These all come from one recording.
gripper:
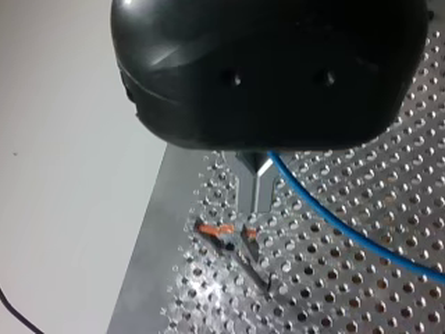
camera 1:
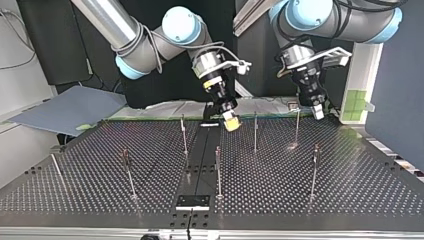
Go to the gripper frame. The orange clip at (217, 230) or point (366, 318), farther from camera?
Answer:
the orange clip at (217, 230)
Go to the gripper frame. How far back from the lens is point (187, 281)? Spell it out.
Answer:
thirty-nine centimetres
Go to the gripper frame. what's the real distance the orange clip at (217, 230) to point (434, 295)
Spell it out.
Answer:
nineteen centimetres
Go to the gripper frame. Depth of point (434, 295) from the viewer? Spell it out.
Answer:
thirty-four centimetres
